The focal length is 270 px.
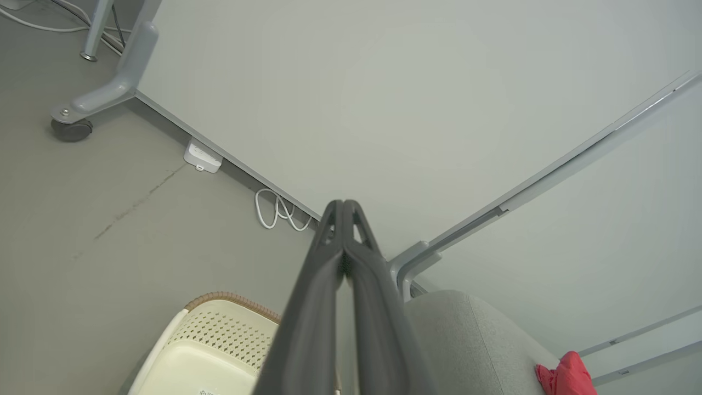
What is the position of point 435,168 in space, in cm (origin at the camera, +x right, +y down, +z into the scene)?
(23.5, -5.9, 75.5)

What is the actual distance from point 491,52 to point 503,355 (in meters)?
0.640

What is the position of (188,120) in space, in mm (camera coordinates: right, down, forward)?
(-426, -179, 689)

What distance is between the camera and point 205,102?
66.3cm

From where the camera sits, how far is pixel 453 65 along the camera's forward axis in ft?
1.984

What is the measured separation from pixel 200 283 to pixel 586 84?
98.8 cm

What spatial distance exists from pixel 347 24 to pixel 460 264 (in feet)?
2.814

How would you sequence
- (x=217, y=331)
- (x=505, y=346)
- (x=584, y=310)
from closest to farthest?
(x=217, y=331), (x=505, y=346), (x=584, y=310)

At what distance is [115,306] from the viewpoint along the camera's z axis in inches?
16.78

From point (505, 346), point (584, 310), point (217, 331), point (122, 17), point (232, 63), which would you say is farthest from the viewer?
point (584, 310)

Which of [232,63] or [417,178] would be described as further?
[417,178]

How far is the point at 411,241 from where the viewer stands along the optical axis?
3.016 feet

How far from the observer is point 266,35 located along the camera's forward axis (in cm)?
57.8

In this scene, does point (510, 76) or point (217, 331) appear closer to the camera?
point (217, 331)

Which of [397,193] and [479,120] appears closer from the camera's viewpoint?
[479,120]

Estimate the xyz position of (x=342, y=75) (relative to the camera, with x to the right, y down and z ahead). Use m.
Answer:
(-0.022, -0.264, 0.623)

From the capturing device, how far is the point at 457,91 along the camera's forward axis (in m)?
0.636

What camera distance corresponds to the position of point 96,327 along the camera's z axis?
15.49 inches

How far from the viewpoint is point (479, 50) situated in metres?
0.586

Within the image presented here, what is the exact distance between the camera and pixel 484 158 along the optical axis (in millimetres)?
736

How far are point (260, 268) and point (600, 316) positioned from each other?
147.5cm

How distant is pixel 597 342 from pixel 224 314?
1753mm

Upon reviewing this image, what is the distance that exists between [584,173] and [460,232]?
387 mm
